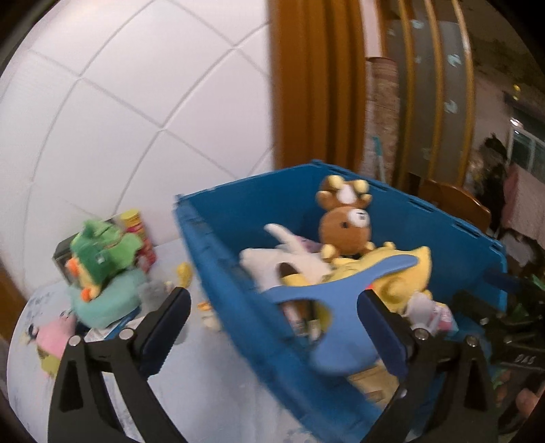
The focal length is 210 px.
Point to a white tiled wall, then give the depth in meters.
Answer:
(136, 119), 0.532 meters

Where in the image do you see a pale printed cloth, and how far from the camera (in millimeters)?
(211, 382), 347 millimeters

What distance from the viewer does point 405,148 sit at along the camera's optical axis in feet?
3.556

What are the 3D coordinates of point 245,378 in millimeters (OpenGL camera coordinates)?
(-57, -315, -359)

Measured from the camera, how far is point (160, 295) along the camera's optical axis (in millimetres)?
430

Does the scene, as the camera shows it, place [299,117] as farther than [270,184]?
Yes

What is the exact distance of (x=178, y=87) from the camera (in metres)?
0.553

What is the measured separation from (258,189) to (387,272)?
360 mm

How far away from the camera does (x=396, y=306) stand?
0.260 meters

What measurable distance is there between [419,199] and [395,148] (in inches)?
36.28

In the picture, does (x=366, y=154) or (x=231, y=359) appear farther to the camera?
(x=366, y=154)

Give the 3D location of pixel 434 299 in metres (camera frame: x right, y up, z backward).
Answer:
(0.378, -0.162, -0.358)

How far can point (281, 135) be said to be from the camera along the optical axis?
0.746m

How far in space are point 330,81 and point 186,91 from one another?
572mm

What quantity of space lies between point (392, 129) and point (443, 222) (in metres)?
0.922

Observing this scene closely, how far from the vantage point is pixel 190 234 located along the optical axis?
0.305 metres

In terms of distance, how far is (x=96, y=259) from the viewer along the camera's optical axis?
0.343m

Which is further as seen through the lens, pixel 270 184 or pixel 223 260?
pixel 270 184

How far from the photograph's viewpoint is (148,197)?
0.681 meters
